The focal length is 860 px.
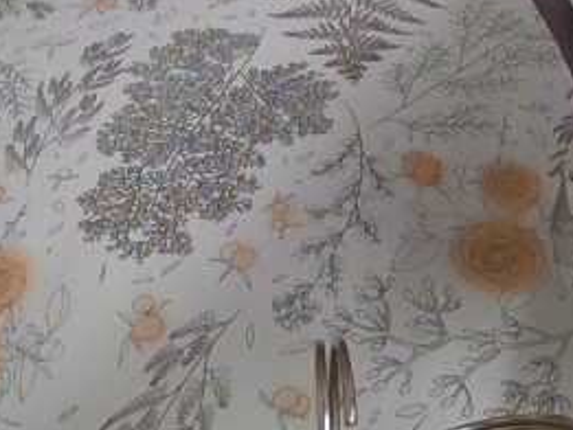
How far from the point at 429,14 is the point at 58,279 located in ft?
0.798

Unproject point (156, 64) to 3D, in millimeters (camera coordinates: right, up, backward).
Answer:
(-65, 76, -431)

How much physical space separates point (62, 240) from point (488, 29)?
0.245 meters

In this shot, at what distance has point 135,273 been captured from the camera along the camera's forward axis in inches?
13.52

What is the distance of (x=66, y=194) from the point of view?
0.372m

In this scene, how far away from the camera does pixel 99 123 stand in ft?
1.317

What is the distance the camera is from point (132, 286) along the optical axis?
0.339 meters

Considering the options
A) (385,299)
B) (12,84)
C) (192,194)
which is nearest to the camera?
(385,299)

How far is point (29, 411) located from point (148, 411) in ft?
0.136

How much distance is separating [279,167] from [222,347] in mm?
95

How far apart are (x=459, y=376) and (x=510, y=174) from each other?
10.8 cm

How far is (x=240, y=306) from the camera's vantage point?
33.2cm

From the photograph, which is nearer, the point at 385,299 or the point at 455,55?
the point at 385,299

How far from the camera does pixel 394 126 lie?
40.0cm

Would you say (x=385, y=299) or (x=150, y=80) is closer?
(x=385, y=299)

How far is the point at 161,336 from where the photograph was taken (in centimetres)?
32.3

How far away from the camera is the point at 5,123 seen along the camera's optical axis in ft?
1.323

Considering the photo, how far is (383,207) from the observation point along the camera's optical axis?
36.6cm

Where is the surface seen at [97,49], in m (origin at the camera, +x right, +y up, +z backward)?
(-0.097, 0.085, -0.440)

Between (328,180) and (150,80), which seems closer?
(328,180)

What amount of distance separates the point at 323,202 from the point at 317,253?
2.8 centimetres

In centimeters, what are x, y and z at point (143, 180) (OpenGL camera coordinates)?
(-6.2, 1.5, -37.7)

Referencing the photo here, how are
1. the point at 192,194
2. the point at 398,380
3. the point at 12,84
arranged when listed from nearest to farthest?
the point at 398,380
the point at 192,194
the point at 12,84
